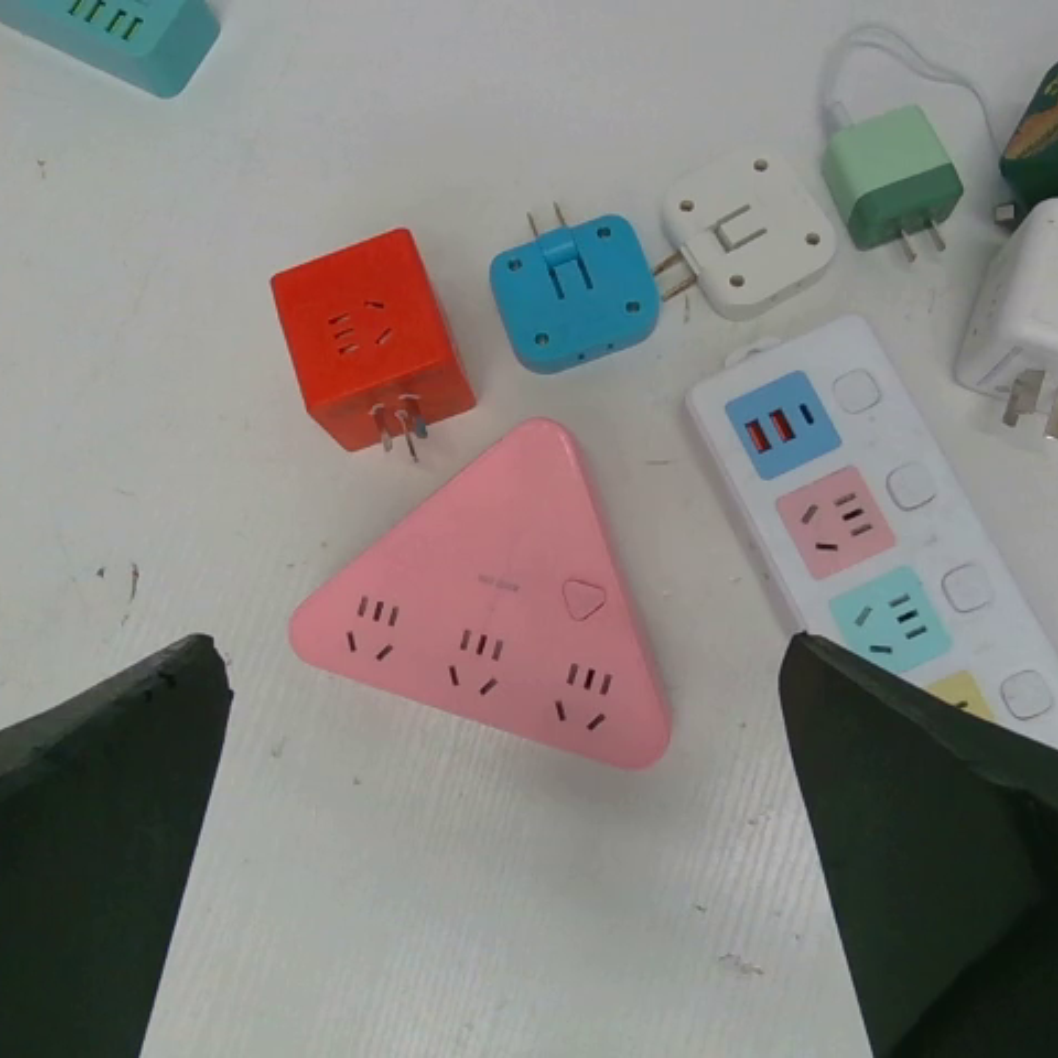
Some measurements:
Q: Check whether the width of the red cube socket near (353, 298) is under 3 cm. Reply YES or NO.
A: NO.
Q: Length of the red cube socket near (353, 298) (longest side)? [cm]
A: About 8.9 cm.
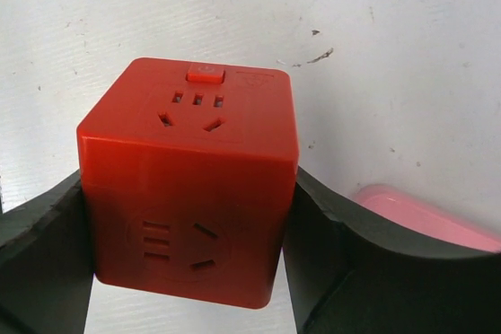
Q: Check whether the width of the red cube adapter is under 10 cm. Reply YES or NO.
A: YES.
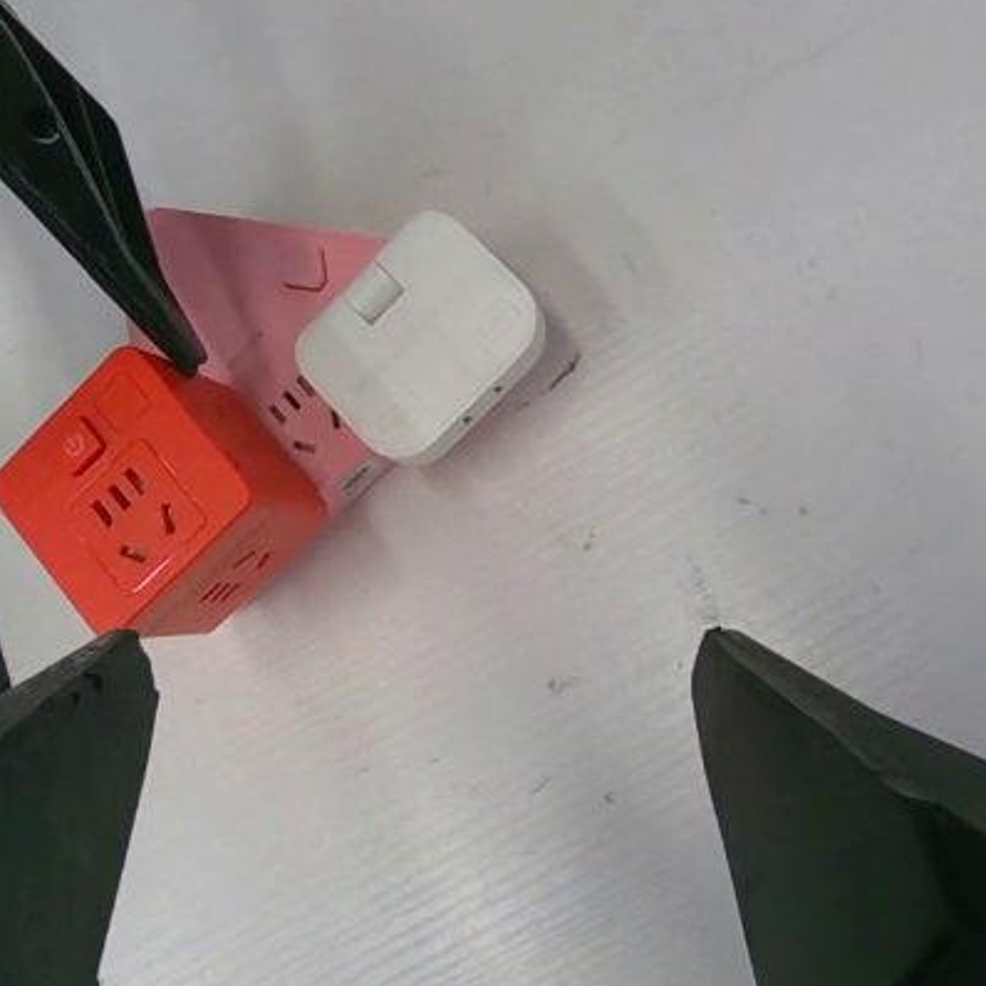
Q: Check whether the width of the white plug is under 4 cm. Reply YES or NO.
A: NO.
